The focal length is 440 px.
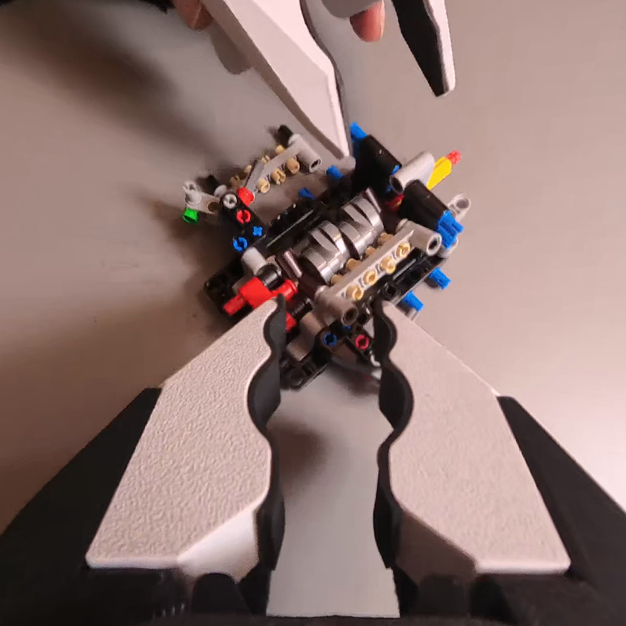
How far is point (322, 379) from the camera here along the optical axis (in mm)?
176

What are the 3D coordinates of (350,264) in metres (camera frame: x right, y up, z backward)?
(0.014, 0.017, -0.162)

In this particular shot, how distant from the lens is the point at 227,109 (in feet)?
0.71

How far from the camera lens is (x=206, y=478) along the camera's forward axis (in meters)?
0.07

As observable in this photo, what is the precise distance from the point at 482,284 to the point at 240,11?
0.425ft

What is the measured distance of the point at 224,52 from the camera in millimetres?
179

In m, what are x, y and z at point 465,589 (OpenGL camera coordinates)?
(0.021, -0.039, -0.058)

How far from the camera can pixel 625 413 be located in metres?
0.17

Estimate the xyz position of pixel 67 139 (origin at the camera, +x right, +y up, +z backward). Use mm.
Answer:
(-109, 76, -211)

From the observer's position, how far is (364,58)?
0.22 m

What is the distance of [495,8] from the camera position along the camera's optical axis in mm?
231

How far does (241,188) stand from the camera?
0.604 ft

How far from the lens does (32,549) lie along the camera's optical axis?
64 millimetres

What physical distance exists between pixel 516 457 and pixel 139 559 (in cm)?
6.3
